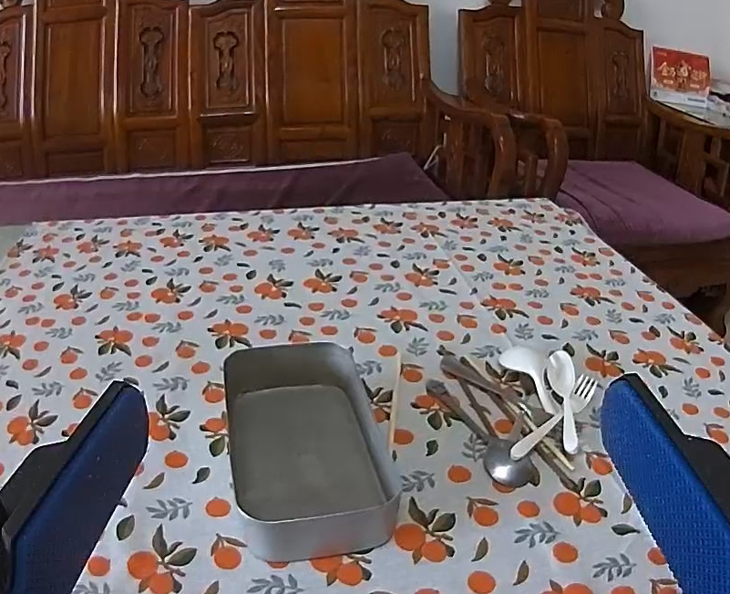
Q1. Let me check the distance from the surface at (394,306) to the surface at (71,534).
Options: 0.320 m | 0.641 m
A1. 0.641 m

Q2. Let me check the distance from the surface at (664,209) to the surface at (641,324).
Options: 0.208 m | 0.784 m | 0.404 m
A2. 0.784 m

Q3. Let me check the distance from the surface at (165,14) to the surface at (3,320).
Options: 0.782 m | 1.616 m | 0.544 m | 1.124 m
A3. 1.124 m

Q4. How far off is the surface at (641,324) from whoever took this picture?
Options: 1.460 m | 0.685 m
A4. 0.685 m

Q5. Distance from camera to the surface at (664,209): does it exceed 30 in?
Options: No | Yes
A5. Yes

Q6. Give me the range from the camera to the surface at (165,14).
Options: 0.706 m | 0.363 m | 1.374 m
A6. 1.374 m

